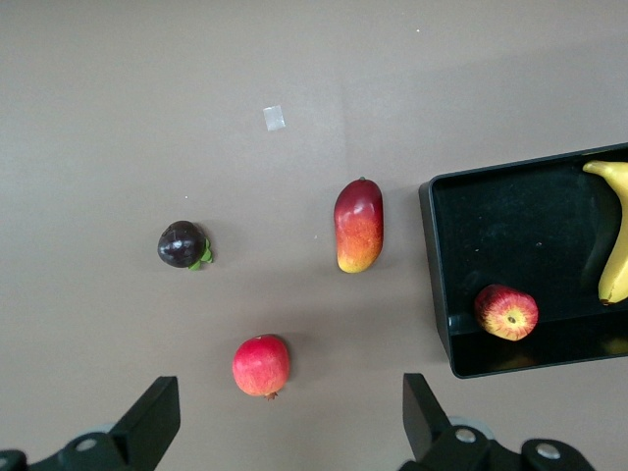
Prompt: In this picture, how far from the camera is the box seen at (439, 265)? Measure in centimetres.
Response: 44.0

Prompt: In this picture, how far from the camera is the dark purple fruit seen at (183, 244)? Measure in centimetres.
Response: 48.3

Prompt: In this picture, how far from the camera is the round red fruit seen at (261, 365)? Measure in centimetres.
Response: 49.3

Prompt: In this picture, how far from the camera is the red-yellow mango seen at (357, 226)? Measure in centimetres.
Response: 46.7

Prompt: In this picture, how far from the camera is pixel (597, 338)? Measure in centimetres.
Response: 47.1

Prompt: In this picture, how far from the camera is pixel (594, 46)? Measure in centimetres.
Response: 47.4

